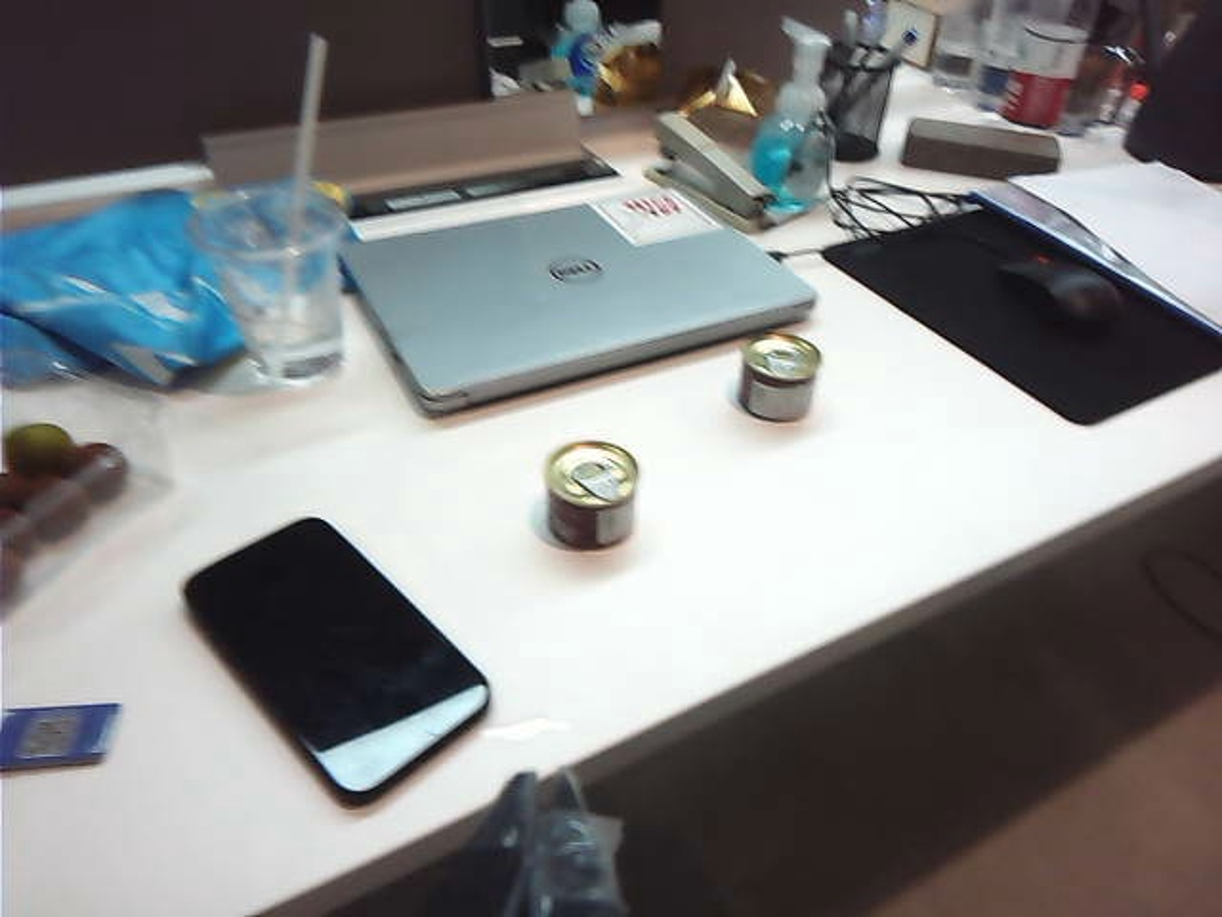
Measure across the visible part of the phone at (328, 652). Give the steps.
Real size: about 8.2 cm
Edge pixels: (264, 707), (402, 592)
Size in pixels = sqrt((402 - 264)^2 + (707 - 592)^2) = 180 px
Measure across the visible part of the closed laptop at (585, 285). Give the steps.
Real size: about 32.7 cm
Edge pixels: (373, 327), (763, 250)
Size in pixels = sqrt((763 - 373)^2 + (327 - 250)^2) = 398 px
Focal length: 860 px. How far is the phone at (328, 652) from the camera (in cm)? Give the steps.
Depth = focal length * real size / size in pixels = 860 * 8.2 / 180 = 39.2 cm
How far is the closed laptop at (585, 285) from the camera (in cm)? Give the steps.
Depth = focal length * real size / size in pixels = 860 * 32.7 / 398 = 70.7 cm
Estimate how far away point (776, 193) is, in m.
0.829
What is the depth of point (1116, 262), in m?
0.763
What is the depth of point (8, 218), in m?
0.743
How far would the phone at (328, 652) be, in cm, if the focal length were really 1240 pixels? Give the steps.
Depth = focal length * real size / size in pixels = 1240 * 8.2 / 180 = 56.5 cm
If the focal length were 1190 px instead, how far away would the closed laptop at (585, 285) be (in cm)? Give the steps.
Depth = focal length * real size / size in pixels = 1190 * 32.7 / 398 = 97.8 cm
